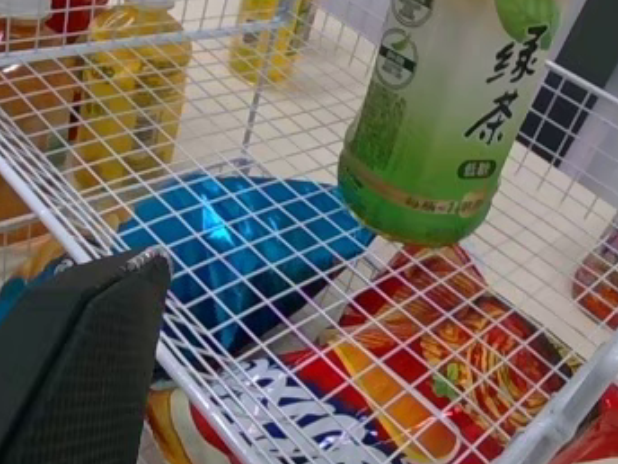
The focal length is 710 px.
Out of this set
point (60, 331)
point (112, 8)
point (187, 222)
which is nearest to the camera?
point (60, 331)

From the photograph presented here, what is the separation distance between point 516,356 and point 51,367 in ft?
0.83

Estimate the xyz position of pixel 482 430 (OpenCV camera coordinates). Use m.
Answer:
(0.067, 0.076, 0.267)

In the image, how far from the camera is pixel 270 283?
0.32m

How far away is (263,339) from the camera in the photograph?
33.0 centimetres

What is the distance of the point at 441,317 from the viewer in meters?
0.32

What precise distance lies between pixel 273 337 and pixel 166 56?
167 mm

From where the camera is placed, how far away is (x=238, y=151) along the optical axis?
529 mm

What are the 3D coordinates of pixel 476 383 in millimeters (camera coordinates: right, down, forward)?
(65, 59, 269)

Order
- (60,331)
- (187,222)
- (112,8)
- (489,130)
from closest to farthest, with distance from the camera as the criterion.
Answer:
(60,331) → (489,130) → (187,222) → (112,8)

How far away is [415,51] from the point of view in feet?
0.72

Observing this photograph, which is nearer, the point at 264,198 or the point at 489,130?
the point at 489,130

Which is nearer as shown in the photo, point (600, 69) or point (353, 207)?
point (353, 207)

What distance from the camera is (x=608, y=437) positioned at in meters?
0.31

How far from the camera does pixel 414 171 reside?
24.5 cm

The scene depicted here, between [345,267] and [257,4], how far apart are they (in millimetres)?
332

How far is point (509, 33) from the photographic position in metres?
0.21

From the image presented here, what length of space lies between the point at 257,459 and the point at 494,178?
154mm

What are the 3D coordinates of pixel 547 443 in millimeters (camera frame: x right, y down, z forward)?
(49, 43, 142)

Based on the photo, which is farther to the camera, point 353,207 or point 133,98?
point 133,98

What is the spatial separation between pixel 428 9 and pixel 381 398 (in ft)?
0.47

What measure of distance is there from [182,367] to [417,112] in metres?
0.12

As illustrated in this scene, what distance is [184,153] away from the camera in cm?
51.5
